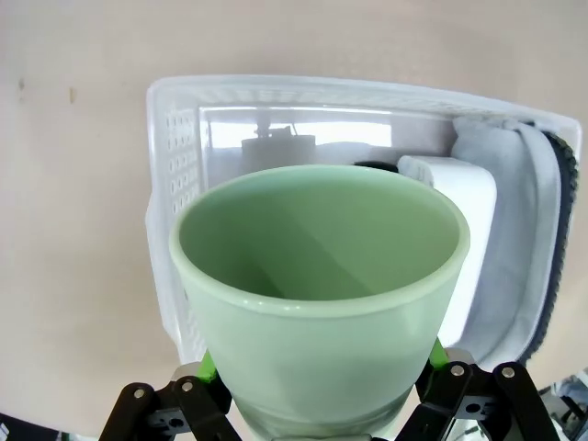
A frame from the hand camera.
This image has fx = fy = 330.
How far off is point 310,338 from whoever took this picture? Answer in centimeters. Answer: 6.6 cm.
Camera distance of point 436,277? Answer in centimeters. Answer: 6.9 cm.
i need the depth for point 381,295
Answer in centimeters. Answer: 6.5 cm.
Report the depth value at point 242,62. Answer in centimeters. Answer: 20.9 cm.
What's the 3D distance point 388,79 to point 381,295? Answer in centimeters. Answer: 21.1 cm.
